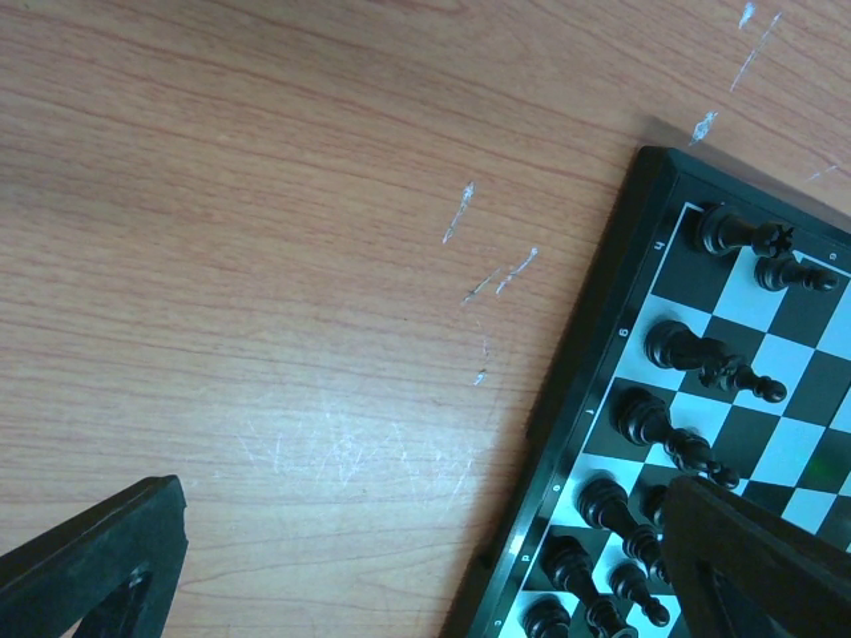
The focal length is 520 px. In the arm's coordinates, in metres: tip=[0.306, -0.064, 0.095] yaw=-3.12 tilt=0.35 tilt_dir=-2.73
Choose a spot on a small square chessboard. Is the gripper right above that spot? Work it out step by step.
Small square chessboard: at (689, 239)
Where the gripper would land: (344, 355)
Gap right in the image ≈ 0.118 m
Gap up in the image ≈ 0.034 m
Image right, in the arm's axes = (cos(yaw), sin(yaw)) = (cos(-3.12), sin(-3.12)) = (-1.000, -0.022)
Image up, in the arm's axes = (-sin(yaw), cos(yaw)) = (0.022, -1.000)
Move = gap right * image right + gap up * image up = 0.118 * (-1.000, -0.022) + 0.034 * (0.022, -1.000) = (-0.117, -0.037) m
New position = tip + move = (0.306, -0.064) + (-0.117, -0.037) = (0.189, -0.101) m
Distance to move = sqrt((-0.117)^2 + (-0.037)^2) = 0.123 m
Lined up (within 0.02 m)? 0.123 >= 0.02, so no
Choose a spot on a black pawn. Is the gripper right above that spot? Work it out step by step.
Black pawn: at (628, 581)
Where the gripper would land: (344, 355)
Gap right in the image ≈ 0.110 m
Gap up in the image ≈ -0.106 m
Image right, in the arm's axes = (cos(yaw), sin(yaw)) = (cos(-3.12), sin(-3.12)) = (-1.000, -0.022)
Image up, in the arm's axes = (-sin(yaw), cos(yaw)) = (0.022, -1.000)
Move = gap right * image right + gap up * image up = 0.110 * (-1.000, -0.022) + (-0.106) * (0.022, -1.000) = (-0.112, 0.104) m
New position = tip + move = (0.306, -0.064) + (-0.112, 0.104) = (0.194, 0.040) m
Distance to move = sqrt((-0.112)^2 + 0.104^2) = 0.153 m
Lined up (within 0.02 m)? 0.153 >= 0.02, so no
